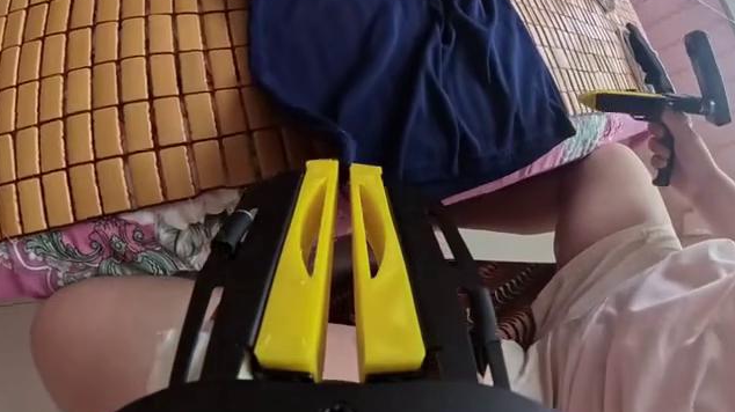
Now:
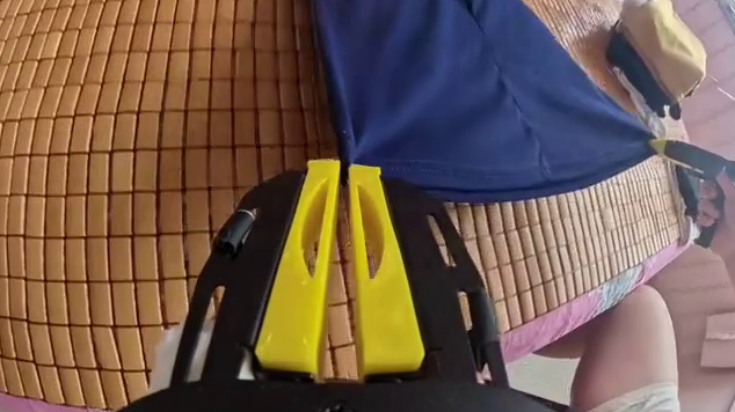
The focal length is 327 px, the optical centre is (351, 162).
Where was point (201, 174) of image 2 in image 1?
out of view
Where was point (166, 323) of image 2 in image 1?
[66, 115]
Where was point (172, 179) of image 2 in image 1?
out of view
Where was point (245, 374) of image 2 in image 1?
on the gripper
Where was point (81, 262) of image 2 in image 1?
out of view
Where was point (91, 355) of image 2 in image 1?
out of view
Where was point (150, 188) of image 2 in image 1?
out of view
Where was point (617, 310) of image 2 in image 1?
[589, 162]
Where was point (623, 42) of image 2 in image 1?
out of view
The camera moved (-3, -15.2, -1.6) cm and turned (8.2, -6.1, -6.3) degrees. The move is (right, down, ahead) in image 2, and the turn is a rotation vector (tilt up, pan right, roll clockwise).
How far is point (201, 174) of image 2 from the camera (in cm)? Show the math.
Match in image 1: out of view, so can't triangulate
Depth by eye ≈ 26.0 cm
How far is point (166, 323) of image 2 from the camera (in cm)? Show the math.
Match in image 1: (66, 115)
Lens distortion: too large to triangulate
Depth by eye ≈ 21.3 cm
